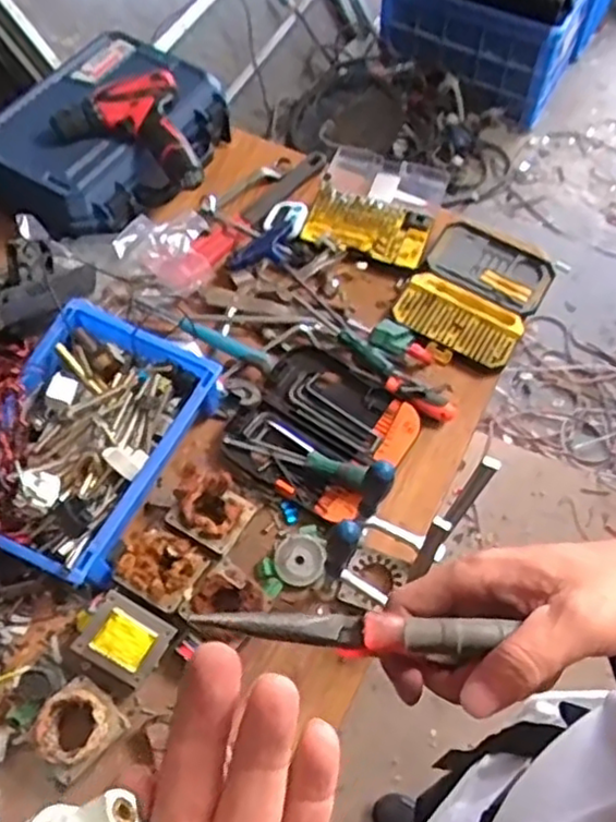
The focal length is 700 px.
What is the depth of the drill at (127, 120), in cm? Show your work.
Edge pixels: (51, 119), (203, 179)
True span ≈ 23.7 cm
Span in pixels = sqrt((203 - 51)^2 + (179 - 119)^2) = 163 px
Depth = focal length * true span / span in pixels = 700 * 23.7 / 163 = 101.8 cm
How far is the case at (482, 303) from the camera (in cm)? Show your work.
Edge pixels: (505, 238), (443, 348)
True span ≈ 19.2 cm
Span in pixels = sqrt((505 - 443)^2 + (348 - 238)^2) = 126 px
Depth = focal length * true span / span in pixels = 700 * 19.2 / 126 = 106.7 cm
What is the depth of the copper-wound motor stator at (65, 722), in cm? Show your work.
Edge pixels: (42, 759), (107, 694)
True span ≈ 9.7 cm
Span in pixels = sqrt((107 - 42)^2 + (759 - 694)^2) = 92 px
Depth = focal length * true span / span in pixels = 700 * 9.7 / 92 = 73.8 cm
